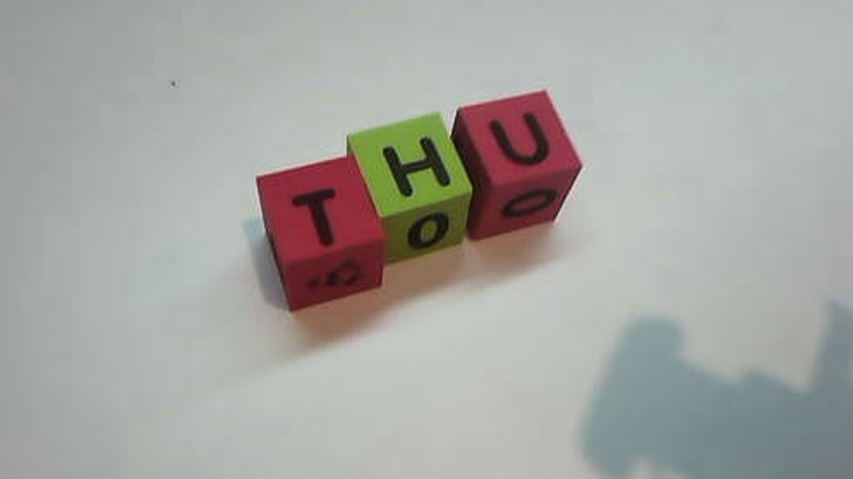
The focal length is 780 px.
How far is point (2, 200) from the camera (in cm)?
41.8
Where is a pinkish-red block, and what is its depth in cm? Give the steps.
Position in the image: (326, 236)
Opposite edges: (307, 166), (343, 295)
Apparent size = √((343 − 307)² + (295 − 166)²) = 134 px
Actual size ≈ 6.7 cm
Distance = focal length × actual size ÷ apparent size = 780 × 6.7 ÷ 134 = 39.0 cm
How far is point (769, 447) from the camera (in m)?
0.386
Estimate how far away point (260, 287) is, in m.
0.406
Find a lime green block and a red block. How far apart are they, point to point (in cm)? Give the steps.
Lime green block: at (414, 175), depth ≈ 38.3 cm
Red block: at (522, 160), depth ≈ 39.0 cm
Difference across the image ≈ 5.5 cm
Depth difference = 39.0 − 38.3 = 0.7 cm
Straight-line distance = √(difference across the image² + depth difference²) = √(5.5² + 0.7²) = 5.5 cm
